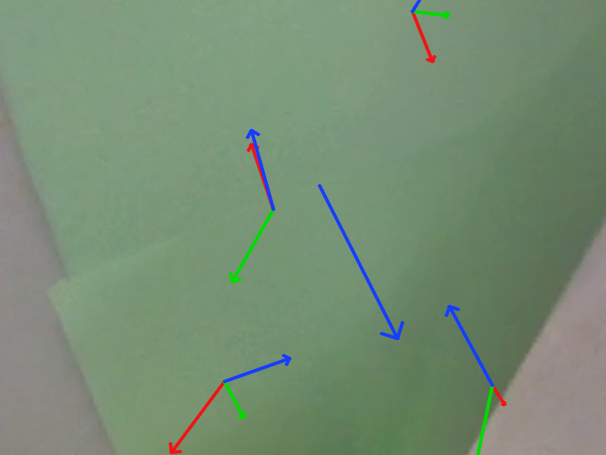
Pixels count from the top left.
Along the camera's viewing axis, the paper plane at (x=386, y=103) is 0.095 m out.
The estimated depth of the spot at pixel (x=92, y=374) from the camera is 0.090 m.
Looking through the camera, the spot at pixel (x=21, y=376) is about 0.089 m away.
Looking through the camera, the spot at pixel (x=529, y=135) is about 0.100 m away.
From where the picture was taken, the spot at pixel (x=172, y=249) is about 0.090 m away.
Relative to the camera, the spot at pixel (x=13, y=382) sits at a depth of 0.089 m.
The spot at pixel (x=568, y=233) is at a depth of 0.102 m.
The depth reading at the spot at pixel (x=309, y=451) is 0.095 m.
